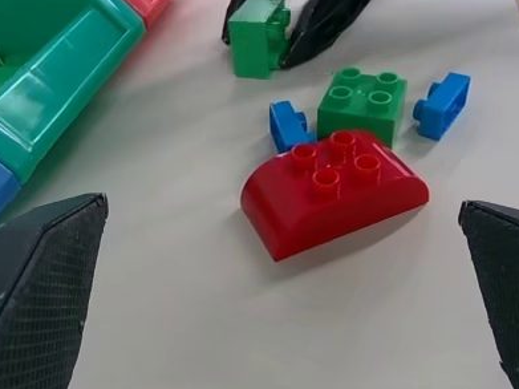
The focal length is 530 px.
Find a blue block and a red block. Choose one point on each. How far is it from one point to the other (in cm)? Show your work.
Blue block: pixel (438, 110), depth ~ 22.9 cm
Red block: pixel (335, 186), depth ~ 18.4 cm
Gap in the image plane ~ 6.3 cm
Depth gap = 22.9 - 18.4 = 4.5 cm
Distance = sqrt(gap in the image plane**2 + depth gap**2) = sqrt(6.3**2 + 4.5**2) = 7.7 cm
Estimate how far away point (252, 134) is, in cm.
25.8
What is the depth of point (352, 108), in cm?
22.8
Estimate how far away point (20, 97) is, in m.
0.212
